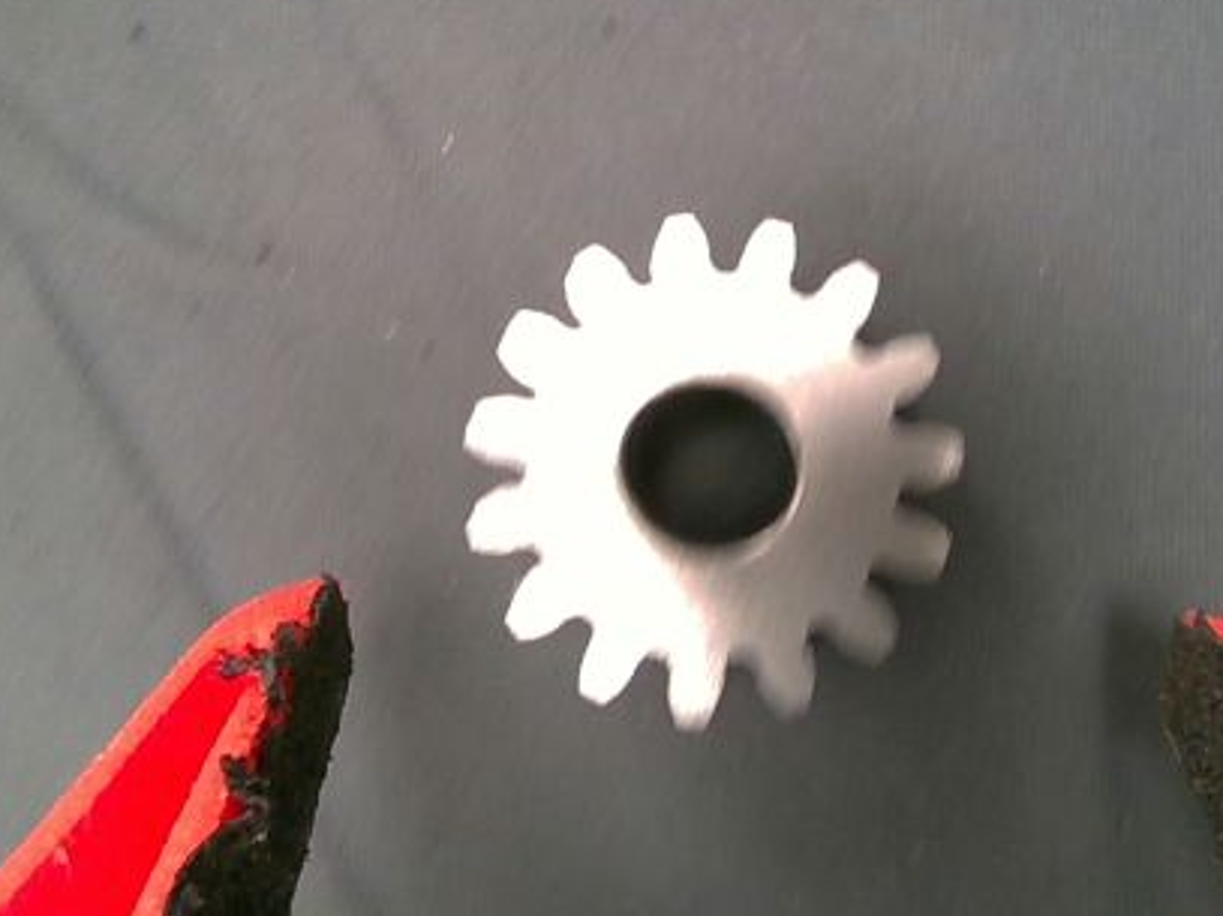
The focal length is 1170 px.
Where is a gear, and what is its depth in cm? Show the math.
Position in the image: (728, 331)
Edges: (713, 262), (713, 710)
Span in the image = 710 - 262 = 448 px
Actual span: about 3.6 cm
Distance from the camera = focal length * actual span / span in the image = 1170 * 3.6 / 448 = 9.4 cm
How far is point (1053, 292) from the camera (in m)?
0.118
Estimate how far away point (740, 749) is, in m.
0.116
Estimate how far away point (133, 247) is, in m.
0.124
